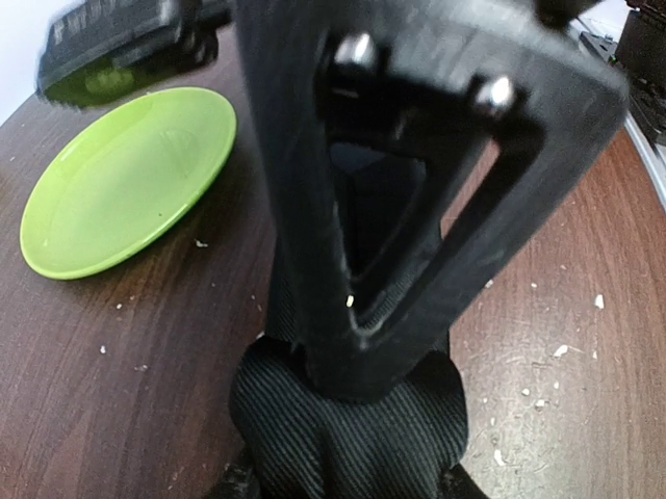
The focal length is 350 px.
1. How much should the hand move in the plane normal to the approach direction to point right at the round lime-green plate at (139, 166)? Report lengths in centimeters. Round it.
left by 13 cm; up by 6 cm
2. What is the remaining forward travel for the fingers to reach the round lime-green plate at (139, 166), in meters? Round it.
approx. 0.13 m
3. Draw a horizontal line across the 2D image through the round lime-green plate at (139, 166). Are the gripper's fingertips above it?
no
